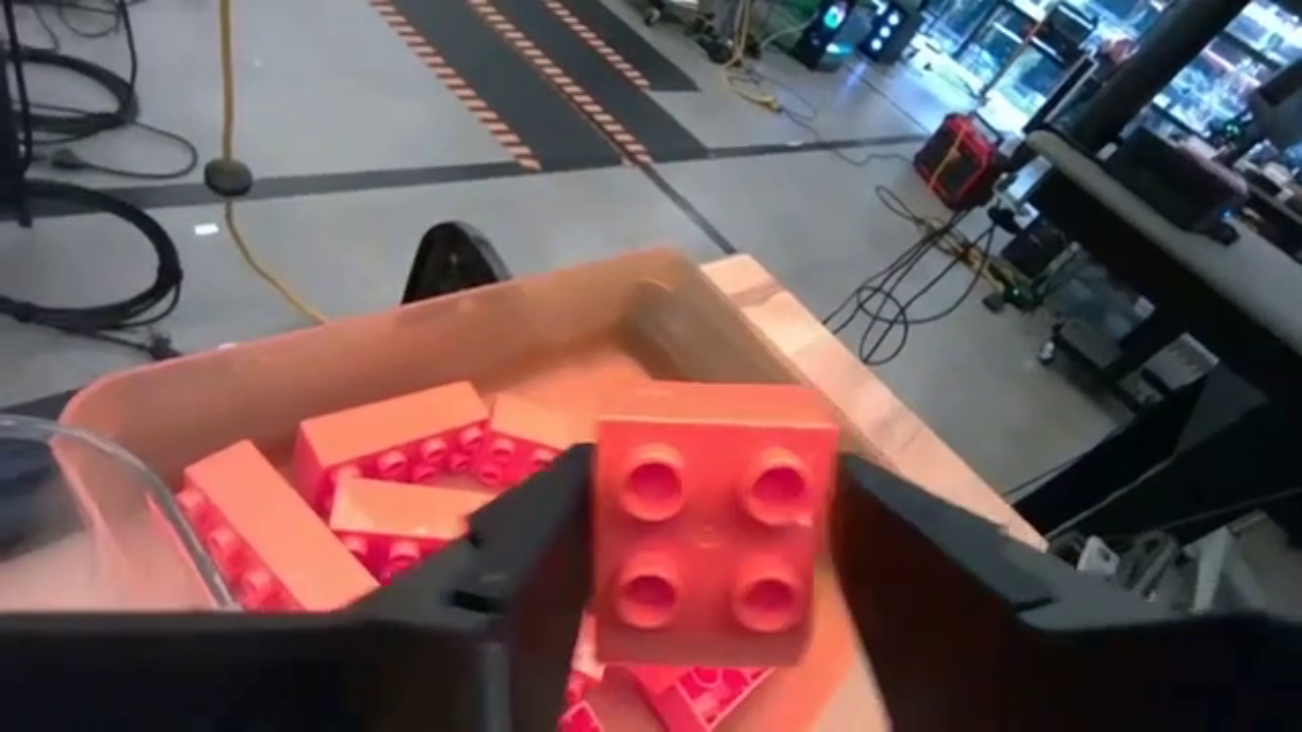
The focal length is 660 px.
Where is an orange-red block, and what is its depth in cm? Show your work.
Position in the image: (403, 438)
Endpoints: (295, 473), (487, 414)
Span in pixels = √((487 − 295)² + (473 − 414)²) = 201 px
Real span ≈ 6.6 cm
Distance = focal length × real span / span in pixels = 660 × 6.6 / 201 = 21.7 cm
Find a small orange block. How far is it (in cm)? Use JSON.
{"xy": [531, 430], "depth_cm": 25.3}
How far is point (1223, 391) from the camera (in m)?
0.711
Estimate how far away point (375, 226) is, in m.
1.552
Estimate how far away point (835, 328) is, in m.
2.198
